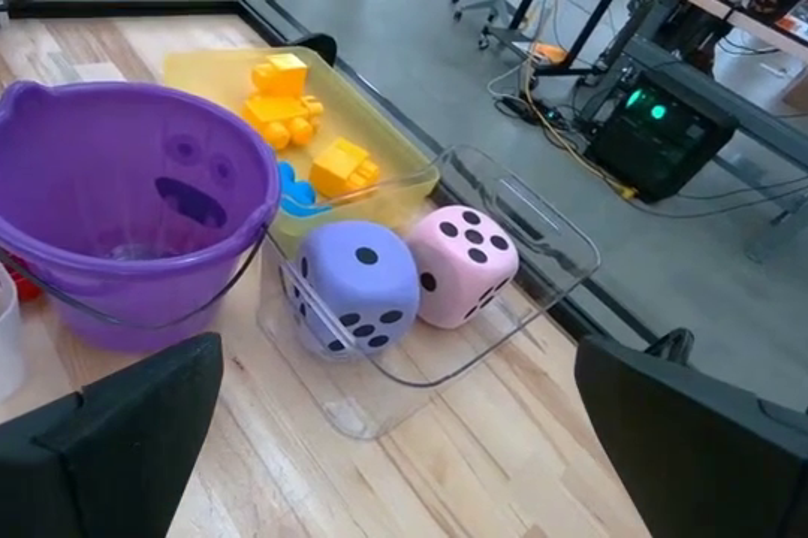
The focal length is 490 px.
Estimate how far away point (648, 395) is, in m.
0.084
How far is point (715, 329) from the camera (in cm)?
203.5
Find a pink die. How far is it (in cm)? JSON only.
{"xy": [464, 265], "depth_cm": 38.7}
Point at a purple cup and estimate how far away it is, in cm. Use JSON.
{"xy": [118, 211], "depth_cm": 37.0}
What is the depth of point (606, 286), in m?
2.020
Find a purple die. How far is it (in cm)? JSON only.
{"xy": [353, 289], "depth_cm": 33.3}
